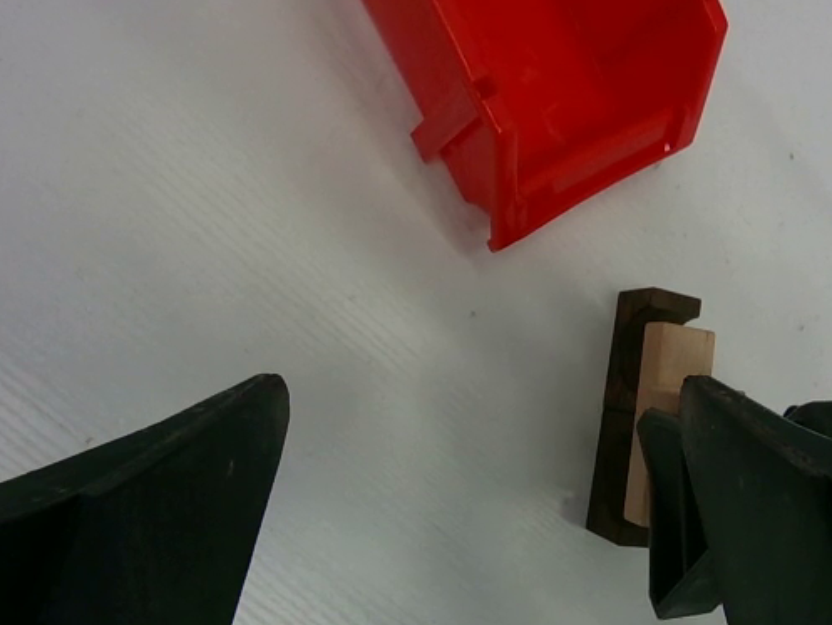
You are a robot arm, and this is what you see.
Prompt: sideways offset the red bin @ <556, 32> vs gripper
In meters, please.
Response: 0.032 to the right

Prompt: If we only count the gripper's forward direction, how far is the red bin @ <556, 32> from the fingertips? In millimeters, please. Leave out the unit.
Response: 240

